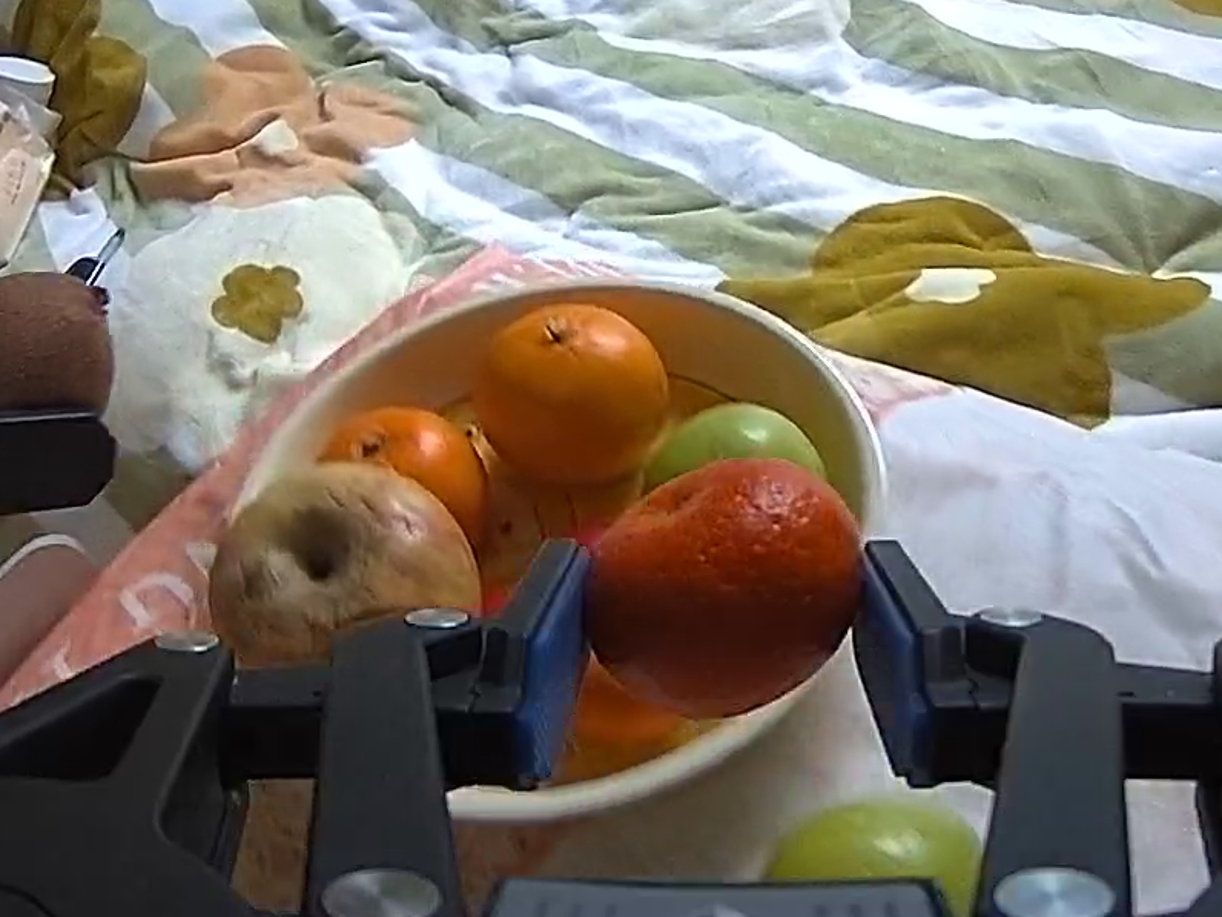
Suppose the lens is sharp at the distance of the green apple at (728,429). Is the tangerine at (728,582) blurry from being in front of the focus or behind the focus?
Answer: in front of the focus
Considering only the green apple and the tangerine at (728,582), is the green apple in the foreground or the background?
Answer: the background
